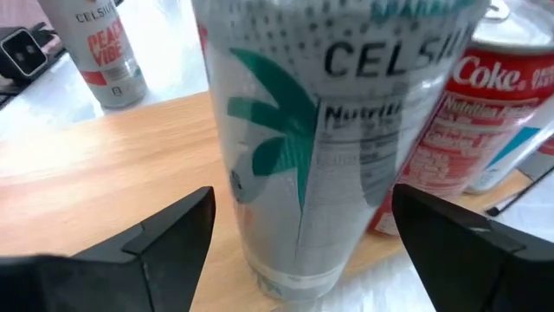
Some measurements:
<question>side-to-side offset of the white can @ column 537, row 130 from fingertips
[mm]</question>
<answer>right by 121 millimeters</answer>
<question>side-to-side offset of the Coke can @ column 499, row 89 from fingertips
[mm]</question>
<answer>right by 58 millimeters</answer>
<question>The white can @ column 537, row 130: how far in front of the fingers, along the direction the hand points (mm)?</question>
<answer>around 41 millimeters</answer>
